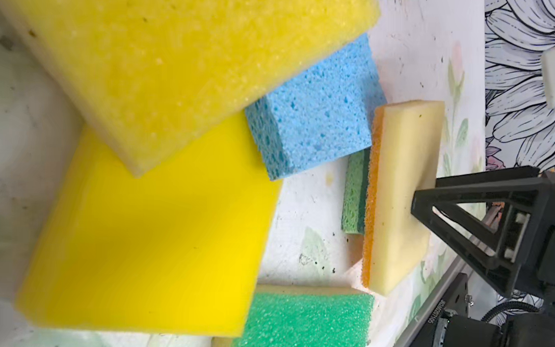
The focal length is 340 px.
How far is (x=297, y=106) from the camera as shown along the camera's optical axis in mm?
152

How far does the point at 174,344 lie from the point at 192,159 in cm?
7.9

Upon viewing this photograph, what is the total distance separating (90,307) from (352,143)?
0.124 metres

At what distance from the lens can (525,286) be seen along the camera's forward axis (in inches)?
6.65

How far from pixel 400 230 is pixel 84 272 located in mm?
168

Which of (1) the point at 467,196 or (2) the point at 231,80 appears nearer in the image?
(2) the point at 231,80

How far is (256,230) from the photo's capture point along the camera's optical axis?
147 millimetres

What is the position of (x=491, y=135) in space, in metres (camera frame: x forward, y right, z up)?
(0.553, 0.376, 0.065)

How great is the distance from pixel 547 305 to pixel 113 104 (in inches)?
8.30

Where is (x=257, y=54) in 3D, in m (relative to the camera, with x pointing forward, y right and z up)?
(0.118, -0.005, 0.035)

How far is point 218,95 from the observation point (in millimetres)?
111

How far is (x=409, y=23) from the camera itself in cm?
30.0

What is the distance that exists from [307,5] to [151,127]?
7.0cm

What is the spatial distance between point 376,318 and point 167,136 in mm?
236

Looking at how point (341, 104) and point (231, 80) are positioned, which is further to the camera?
point (341, 104)

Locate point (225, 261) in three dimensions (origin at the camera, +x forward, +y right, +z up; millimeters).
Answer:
(138, -19, -32)

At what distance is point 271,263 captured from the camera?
0.192 metres

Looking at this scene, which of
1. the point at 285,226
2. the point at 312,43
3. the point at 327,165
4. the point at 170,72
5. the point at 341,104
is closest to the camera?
the point at 170,72

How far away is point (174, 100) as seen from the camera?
0.104 meters

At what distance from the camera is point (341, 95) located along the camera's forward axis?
0.598 feet

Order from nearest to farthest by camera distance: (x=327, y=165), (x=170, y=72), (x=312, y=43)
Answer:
(x=170, y=72) → (x=312, y=43) → (x=327, y=165)

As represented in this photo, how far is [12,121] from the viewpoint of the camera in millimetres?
122
